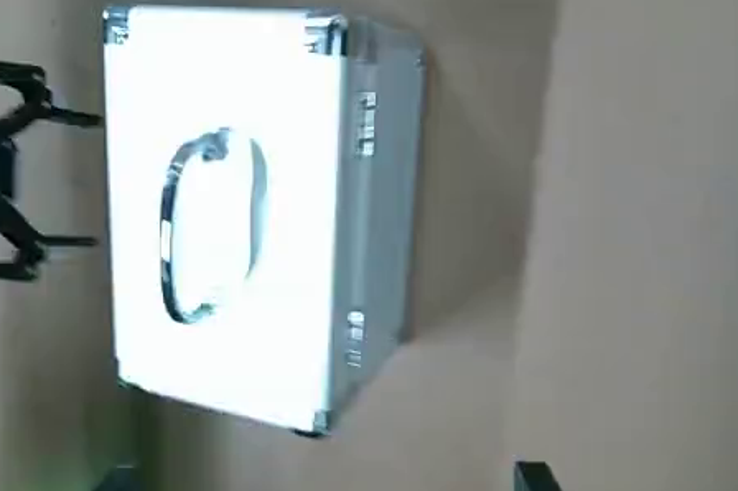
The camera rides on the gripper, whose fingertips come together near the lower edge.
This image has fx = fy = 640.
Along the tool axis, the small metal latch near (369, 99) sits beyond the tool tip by 23.2 cm.
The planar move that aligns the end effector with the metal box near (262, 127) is 5.1 cm left and 9.7 cm up.
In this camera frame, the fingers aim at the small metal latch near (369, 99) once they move up.
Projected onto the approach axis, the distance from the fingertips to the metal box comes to 20.9 cm.
